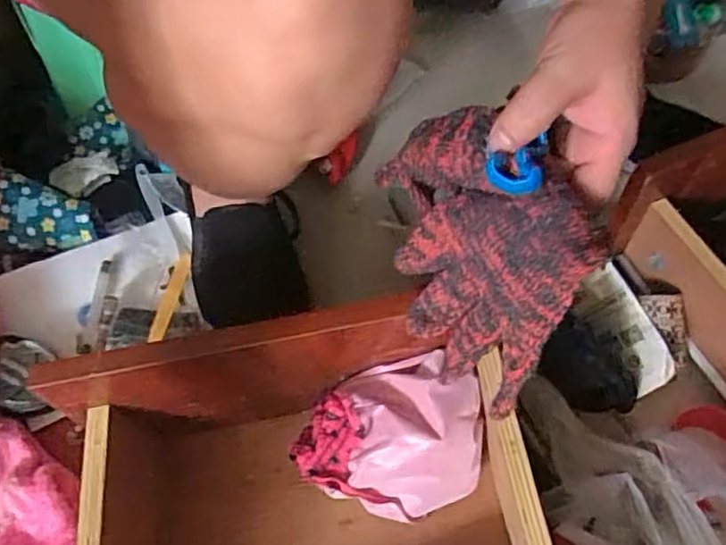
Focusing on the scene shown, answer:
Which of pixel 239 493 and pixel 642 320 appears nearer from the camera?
pixel 239 493

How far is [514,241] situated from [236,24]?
0.553 ft

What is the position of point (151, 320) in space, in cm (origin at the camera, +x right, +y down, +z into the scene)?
(-18.2, 4.1, 57.9)

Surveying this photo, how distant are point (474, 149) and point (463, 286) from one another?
0.07m

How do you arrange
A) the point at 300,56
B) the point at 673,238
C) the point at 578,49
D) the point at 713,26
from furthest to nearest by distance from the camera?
the point at 713,26 → the point at 673,238 → the point at 578,49 → the point at 300,56

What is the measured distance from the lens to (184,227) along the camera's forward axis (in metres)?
0.64

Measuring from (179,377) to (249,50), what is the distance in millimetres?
271

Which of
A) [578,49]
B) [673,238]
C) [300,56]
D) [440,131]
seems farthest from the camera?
[673,238]

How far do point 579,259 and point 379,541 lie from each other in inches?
10.22

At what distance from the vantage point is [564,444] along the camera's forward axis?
505 millimetres

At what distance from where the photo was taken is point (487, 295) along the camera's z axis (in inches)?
13.58

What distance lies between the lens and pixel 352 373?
18.11 inches

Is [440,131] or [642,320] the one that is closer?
[440,131]

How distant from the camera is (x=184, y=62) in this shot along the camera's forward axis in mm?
234

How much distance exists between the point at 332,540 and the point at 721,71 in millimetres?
762

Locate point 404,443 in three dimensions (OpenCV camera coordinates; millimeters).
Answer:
(25, 105, 412)

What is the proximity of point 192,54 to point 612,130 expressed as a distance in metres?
0.21

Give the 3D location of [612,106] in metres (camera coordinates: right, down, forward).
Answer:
(0.123, -0.082, 0.331)

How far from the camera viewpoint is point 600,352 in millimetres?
507

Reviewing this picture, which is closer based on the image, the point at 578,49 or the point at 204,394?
the point at 578,49

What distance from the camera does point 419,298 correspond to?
38.8 cm

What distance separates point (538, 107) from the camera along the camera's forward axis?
325 mm

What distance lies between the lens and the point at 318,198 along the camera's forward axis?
0.67 meters
